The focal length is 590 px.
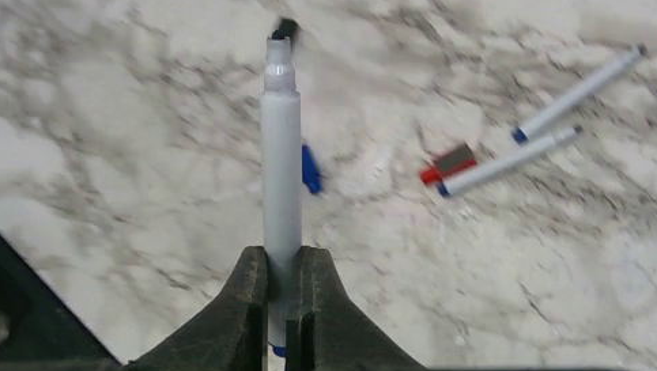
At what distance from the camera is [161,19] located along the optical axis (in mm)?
475

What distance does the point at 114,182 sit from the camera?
0.447m

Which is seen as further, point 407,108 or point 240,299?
point 407,108

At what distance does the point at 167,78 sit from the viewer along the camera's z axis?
456mm

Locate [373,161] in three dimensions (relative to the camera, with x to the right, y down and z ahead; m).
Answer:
(0.028, -0.016, 0.377)

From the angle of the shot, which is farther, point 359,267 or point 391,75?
point 391,75

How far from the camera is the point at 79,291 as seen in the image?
1.413 ft

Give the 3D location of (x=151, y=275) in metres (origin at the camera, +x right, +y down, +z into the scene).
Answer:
(-0.125, 0.063, 0.413)

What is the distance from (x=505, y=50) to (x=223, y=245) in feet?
0.725

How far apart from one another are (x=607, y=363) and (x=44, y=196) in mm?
415

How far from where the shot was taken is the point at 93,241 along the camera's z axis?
0.439 meters

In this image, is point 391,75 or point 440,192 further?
point 391,75

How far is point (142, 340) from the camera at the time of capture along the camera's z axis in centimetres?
40.1

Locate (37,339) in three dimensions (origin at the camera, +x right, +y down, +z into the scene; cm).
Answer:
(-21.7, 11.4, 43.2)

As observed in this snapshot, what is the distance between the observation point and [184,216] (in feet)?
1.366

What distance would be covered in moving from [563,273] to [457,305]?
0.060 metres

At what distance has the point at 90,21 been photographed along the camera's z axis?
0.505 meters

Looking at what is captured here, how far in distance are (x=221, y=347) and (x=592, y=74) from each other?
31.8 centimetres

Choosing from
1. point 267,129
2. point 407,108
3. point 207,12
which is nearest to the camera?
point 267,129

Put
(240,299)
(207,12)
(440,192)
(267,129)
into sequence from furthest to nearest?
(207,12)
(440,192)
(267,129)
(240,299)

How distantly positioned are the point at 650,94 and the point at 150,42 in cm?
36.0

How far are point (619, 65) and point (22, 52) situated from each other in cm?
48.4

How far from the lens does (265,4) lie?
1.449 ft
